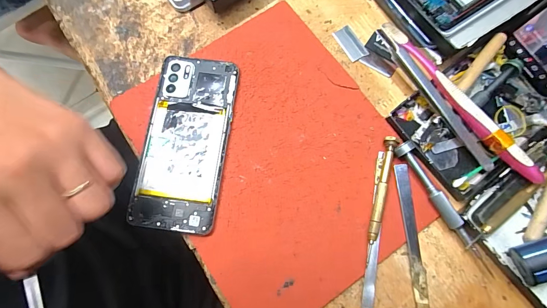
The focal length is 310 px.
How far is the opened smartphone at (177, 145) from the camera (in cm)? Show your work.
Edges: (198, 58), (168, 231)
True size across the view ≈ 15.7 cm
Size in the image = sqrt((198 - 168)^2 + (231 - 58)^2) = 176 px
Distance from the camera = focal length * true size / size in the image = 310 * 15.7 / 176 = 27.7 cm
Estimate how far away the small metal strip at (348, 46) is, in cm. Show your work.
Edges: (339, 29), (361, 58)
True size across the view ≈ 3.7 cm
Size in the image = sqrt((361 - 339)^2 + (58 - 29)^2) = 36 px
Distance from the camera = focal length * true size / size in the image = 310 * 3.7 / 36 = 31.9 cm
